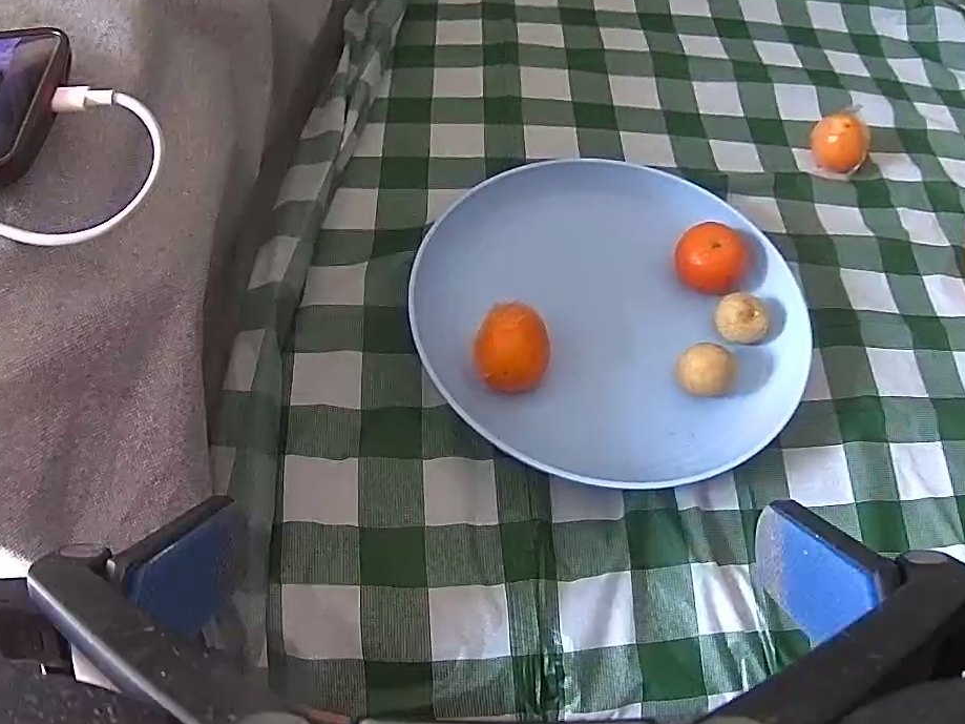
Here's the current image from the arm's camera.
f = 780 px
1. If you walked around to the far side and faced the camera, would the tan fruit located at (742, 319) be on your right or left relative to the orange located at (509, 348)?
left
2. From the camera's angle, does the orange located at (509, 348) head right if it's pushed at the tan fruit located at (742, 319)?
yes
